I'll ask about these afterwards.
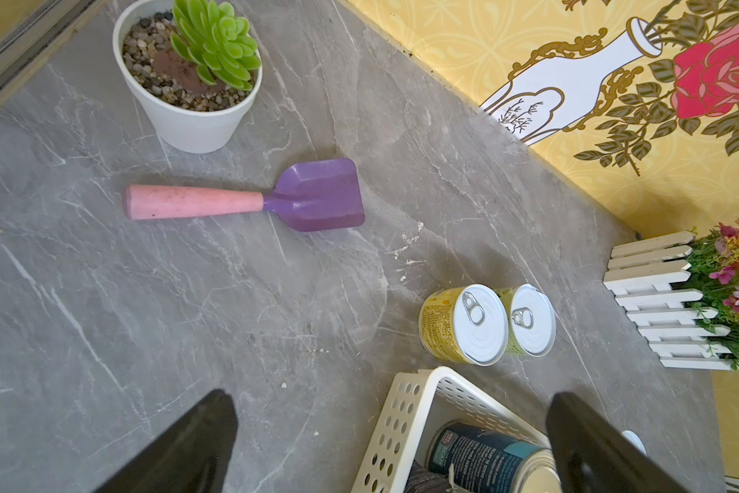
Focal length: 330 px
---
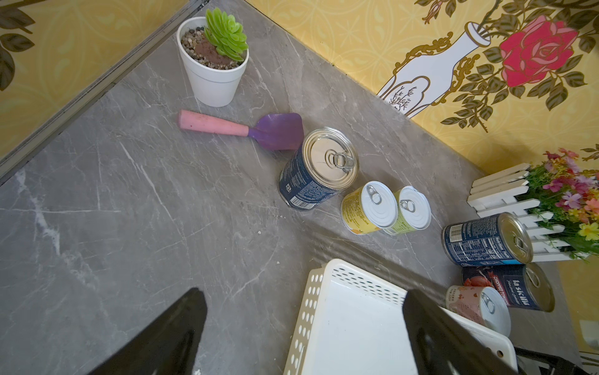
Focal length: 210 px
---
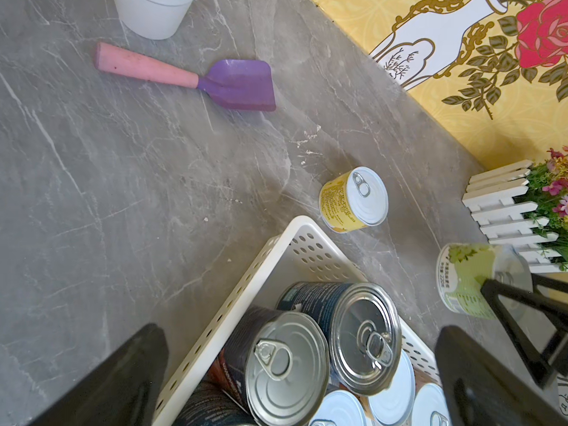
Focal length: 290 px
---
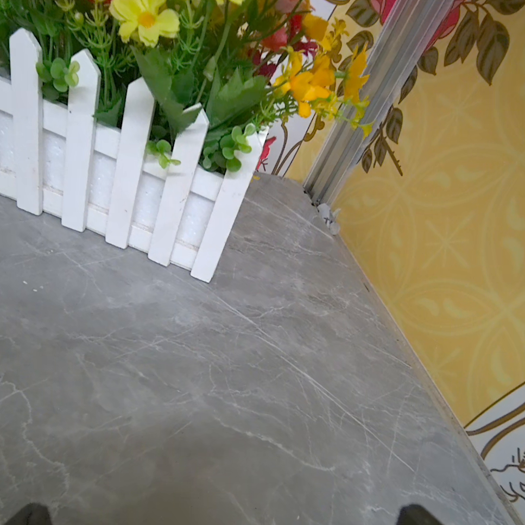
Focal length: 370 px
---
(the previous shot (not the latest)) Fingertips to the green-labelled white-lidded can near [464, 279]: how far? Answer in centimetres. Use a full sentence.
Measured at the fingertips, my distance to the green-labelled white-lidded can near [464, 279] is 27.5 cm.
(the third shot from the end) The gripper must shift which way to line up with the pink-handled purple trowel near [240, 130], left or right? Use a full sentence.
To bring the tool in line with the pink-handled purple trowel near [240, 130], nudge it left.
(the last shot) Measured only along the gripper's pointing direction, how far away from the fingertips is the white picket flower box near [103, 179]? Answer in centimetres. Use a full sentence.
Moving straight along its axis, the tool tip reaches the level of the white picket flower box near [103, 179] after 22.7 cm.
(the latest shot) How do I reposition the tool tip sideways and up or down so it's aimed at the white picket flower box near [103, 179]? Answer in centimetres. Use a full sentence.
The gripper is lined up with the white picket flower box near [103, 179] once it moves 8.9 cm left and 5.0 cm up.
